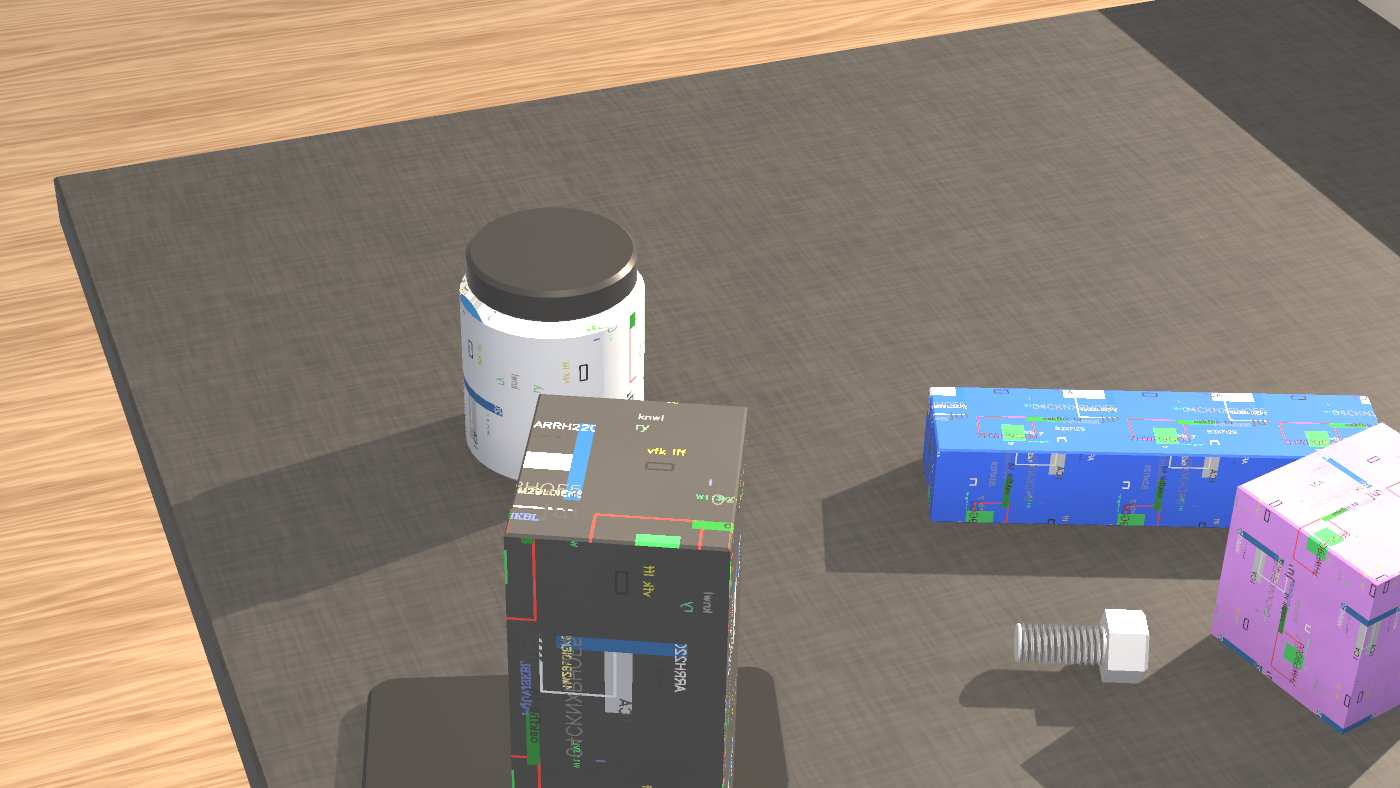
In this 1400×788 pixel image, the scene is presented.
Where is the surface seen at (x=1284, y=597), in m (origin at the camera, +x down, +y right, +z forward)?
(0.078, 0.223, 0.896)

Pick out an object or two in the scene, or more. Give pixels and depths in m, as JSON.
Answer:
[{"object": "box", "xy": [1320, 578], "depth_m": 0.875}, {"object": "bolt", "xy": [1091, 645], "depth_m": 0.909}]

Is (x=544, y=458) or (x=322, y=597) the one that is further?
(x=322, y=597)

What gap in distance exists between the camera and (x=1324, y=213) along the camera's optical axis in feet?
4.01

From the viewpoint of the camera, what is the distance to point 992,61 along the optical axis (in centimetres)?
136.2

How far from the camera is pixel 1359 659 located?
87.1 cm

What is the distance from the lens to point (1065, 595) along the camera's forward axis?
37.76 inches

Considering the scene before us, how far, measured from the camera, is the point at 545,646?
0.69 meters

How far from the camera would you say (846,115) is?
130.3 centimetres

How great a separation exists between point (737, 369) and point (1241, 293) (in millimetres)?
260

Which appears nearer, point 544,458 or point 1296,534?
point 544,458

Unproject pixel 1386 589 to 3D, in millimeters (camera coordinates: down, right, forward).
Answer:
(71, 250, 856)

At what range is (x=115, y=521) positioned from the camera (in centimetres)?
201.0

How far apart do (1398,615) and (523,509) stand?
368 mm

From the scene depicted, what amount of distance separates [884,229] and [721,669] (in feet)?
1.78

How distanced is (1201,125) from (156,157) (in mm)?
1515

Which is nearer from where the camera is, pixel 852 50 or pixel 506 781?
pixel 506 781

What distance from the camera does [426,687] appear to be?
0.89 metres
